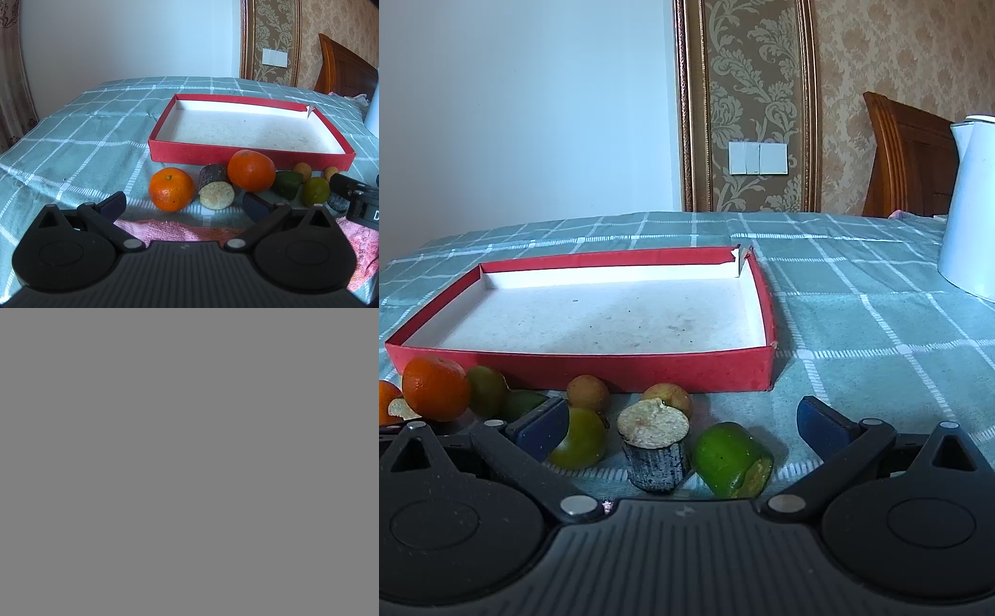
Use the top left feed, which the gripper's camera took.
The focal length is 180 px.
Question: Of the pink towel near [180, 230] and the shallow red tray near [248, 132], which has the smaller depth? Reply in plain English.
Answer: The pink towel.

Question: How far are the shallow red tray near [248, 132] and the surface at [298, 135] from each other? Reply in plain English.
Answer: About 10.2 centimeters.

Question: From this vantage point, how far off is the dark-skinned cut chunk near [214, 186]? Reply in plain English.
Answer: About 15.0 centimeters.

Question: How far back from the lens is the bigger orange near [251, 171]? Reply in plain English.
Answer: Around 13.1 centimeters.

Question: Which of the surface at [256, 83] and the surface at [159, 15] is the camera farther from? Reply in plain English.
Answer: the surface at [159, 15]

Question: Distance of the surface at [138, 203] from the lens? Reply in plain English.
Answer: Its depth is about 17.5 centimeters.

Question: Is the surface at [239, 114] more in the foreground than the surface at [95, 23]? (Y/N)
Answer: Y

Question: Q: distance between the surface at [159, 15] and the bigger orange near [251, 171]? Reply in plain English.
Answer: My estimate is 89.1 centimeters.

